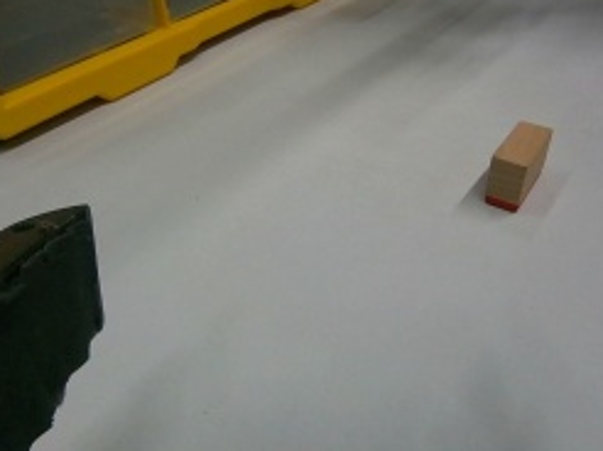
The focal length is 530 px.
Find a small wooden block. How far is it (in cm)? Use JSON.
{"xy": [518, 158], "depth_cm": 21.7}
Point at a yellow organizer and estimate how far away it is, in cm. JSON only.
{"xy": [50, 15], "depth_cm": 28.7}
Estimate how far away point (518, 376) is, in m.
0.168
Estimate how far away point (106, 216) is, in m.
0.237
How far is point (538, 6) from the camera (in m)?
0.427
